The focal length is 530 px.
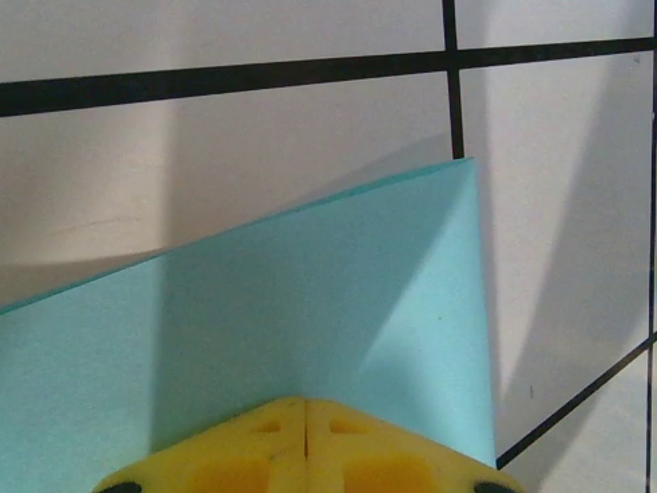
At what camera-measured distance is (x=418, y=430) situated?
0.115m

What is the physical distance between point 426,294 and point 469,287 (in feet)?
0.046

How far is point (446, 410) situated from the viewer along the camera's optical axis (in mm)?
120

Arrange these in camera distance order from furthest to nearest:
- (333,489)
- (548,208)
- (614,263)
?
(614,263), (548,208), (333,489)

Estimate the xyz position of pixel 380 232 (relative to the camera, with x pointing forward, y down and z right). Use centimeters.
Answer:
(10.0, -0.3, 1.0)

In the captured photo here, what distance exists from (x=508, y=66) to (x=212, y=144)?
0.077m

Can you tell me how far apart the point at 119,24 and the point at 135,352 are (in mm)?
45

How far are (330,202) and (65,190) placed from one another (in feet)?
0.142

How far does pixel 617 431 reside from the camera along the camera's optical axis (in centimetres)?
18.7

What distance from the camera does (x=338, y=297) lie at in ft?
0.316

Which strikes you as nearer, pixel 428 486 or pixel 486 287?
pixel 428 486

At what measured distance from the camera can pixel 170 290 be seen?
7.6 centimetres

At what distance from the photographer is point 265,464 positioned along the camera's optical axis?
0.071m

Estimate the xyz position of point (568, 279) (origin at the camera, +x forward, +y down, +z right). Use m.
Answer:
(0.152, 0.009, 0.066)

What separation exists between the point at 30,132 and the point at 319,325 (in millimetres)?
55

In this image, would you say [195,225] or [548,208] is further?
[548,208]

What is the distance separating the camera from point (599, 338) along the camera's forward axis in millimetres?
169

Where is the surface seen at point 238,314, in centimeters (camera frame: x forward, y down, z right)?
(8.4, 1.1, -1.4)

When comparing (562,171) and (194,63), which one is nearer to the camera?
(194,63)

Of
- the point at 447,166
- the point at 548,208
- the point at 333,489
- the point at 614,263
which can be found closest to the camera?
the point at 333,489

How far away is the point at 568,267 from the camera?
5.95 inches

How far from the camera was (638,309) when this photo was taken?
0.608 feet

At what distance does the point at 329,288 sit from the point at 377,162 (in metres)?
0.026
